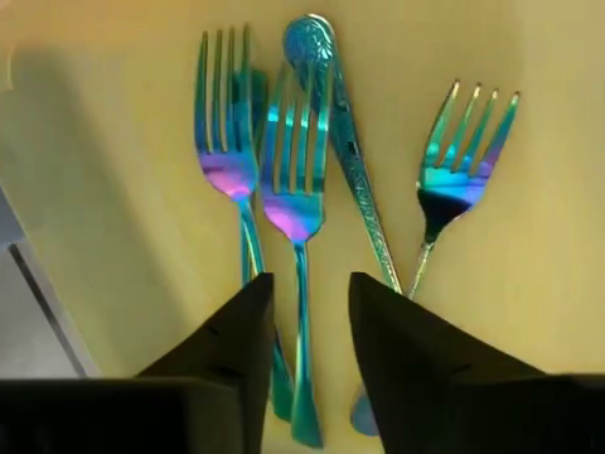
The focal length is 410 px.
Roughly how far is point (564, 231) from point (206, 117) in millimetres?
139

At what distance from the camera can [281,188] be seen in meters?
0.165

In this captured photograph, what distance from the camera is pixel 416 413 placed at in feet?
0.232

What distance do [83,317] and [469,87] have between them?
172 mm

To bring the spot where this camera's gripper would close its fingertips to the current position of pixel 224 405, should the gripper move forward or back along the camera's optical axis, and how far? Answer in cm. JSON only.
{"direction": "back", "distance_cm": 6.7}

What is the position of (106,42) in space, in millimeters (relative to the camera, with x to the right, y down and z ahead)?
(-89, -83, 180)

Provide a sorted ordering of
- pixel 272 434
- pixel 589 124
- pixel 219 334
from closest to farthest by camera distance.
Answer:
1. pixel 219 334
2. pixel 589 124
3. pixel 272 434

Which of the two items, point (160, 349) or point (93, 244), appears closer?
point (93, 244)

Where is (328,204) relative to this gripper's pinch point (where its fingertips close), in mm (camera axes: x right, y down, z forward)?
(5, -27, 63)

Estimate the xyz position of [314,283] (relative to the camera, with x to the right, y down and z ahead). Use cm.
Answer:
(0.5, 2.6, 19.0)

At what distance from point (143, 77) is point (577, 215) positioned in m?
0.182

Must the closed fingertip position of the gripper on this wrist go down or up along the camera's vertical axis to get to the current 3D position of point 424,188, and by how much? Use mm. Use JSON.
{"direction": "up", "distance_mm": 32}

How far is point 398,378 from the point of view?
0.077 meters

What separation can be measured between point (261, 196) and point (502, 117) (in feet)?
0.305

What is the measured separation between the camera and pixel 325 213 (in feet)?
0.572

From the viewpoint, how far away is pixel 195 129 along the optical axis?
168 millimetres

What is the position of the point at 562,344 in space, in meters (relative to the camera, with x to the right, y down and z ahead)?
(0.100, 0.045, 0.162)

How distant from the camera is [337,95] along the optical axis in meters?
0.152

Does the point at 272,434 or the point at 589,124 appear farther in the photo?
the point at 272,434

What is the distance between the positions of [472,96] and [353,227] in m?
0.065

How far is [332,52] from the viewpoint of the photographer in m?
0.148

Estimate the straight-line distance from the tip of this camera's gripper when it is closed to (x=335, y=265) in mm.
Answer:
73

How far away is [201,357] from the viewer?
62mm

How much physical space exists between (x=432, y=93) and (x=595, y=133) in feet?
0.170

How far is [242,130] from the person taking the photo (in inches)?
6.31

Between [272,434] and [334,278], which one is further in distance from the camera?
[272,434]

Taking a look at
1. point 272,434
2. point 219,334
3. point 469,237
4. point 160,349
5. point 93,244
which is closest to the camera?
point 219,334
